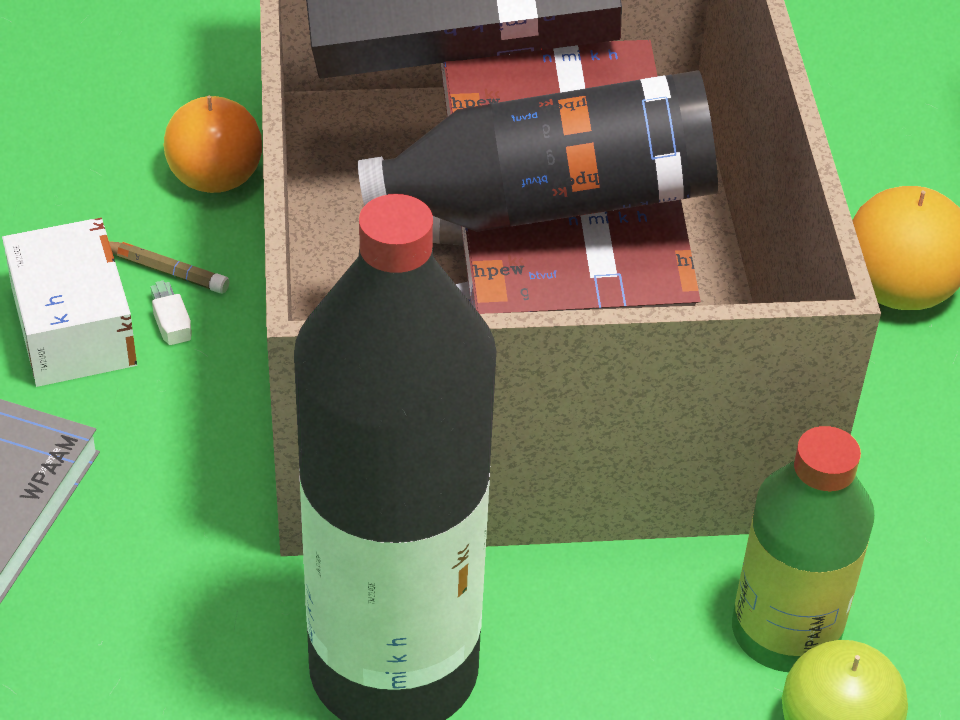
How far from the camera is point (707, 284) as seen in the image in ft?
4.11

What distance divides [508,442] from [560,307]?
0.10 meters

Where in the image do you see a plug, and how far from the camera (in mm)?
(170, 314), 1204 mm

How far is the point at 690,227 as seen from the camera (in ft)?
4.22

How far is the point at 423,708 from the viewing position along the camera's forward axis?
1014 millimetres

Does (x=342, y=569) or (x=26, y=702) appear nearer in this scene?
(x=342, y=569)

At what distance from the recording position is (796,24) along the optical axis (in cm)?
144.0

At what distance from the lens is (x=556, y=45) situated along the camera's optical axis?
119.5 cm

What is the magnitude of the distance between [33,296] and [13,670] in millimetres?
231

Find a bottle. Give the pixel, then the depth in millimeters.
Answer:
(394, 476), 880 millimeters

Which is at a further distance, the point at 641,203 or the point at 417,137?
the point at 417,137

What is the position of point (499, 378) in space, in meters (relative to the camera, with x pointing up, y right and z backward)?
(-0.009, 0.010, -1.012)

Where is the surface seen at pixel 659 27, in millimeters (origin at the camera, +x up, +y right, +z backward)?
(220, 119, -1353)

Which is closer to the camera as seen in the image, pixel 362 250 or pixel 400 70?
pixel 362 250

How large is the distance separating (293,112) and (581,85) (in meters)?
0.24

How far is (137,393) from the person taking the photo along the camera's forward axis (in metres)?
1.18

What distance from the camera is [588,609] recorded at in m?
1.08

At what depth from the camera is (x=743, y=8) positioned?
4.054 feet

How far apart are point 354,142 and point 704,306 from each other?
15.73 inches
